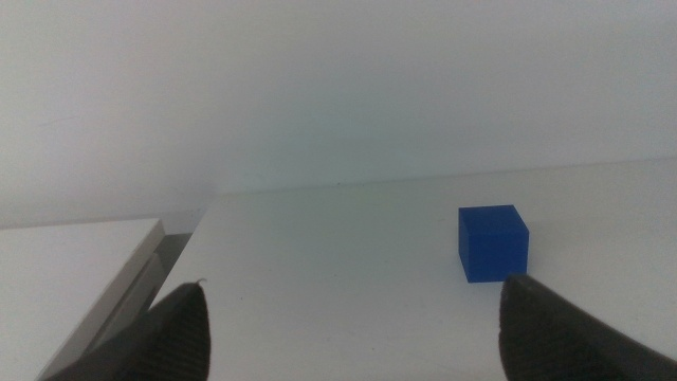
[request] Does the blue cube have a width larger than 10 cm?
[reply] No.
